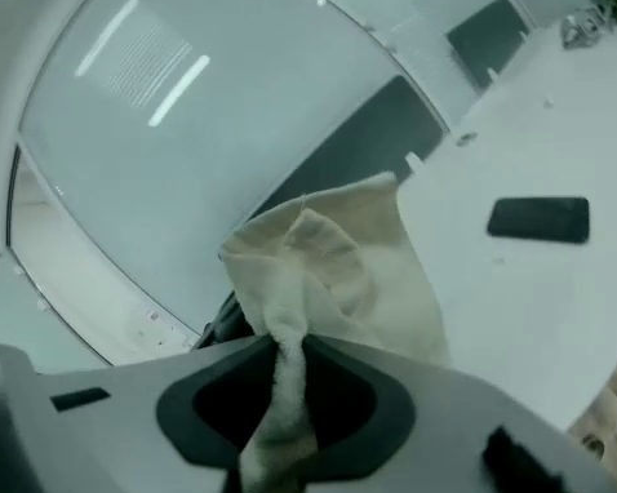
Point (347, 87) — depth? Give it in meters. Point (347, 87) sits about 0.488 meters away.
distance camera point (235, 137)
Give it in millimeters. Maybe 500 millimeters.
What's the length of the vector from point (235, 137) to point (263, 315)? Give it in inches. Looks like 22.4 inches.
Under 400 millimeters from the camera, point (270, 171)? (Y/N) N
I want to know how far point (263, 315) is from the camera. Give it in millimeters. 102 millimeters, roughly.
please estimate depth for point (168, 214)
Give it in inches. That's 21.4 inches.
